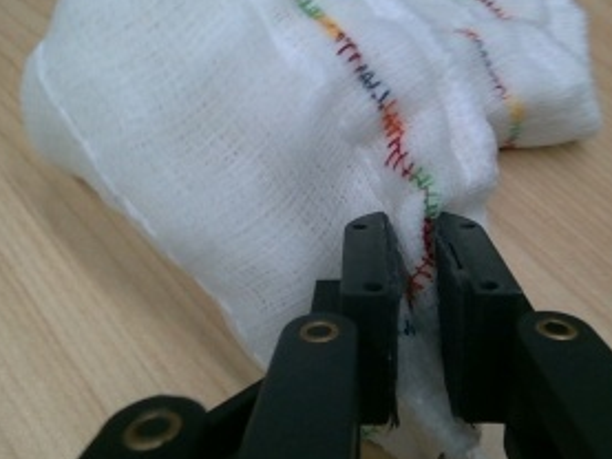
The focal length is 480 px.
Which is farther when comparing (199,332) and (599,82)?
(599,82)

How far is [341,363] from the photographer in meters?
0.061

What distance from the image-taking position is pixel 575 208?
0.135 m

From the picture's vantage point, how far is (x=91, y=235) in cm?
12.5

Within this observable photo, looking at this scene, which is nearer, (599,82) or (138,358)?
(138,358)

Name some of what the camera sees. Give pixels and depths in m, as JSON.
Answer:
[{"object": "cloth", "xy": [233, 120], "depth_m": 0.090}]

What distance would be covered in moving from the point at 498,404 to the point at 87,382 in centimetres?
8.5

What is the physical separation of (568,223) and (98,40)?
12.6 centimetres

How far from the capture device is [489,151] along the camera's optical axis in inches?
4.30

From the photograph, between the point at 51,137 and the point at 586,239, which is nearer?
the point at 51,137

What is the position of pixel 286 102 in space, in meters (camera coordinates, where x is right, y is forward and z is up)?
(-0.003, 0.091, 0.024)

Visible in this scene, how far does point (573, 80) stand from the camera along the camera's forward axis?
12.6 cm

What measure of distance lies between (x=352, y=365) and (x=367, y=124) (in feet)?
0.171

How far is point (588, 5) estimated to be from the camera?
17.8 centimetres

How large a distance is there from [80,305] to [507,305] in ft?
0.311

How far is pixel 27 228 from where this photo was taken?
126 millimetres

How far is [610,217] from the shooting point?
0.134m

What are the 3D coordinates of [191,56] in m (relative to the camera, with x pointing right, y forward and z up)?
(-0.021, 0.091, 0.032)
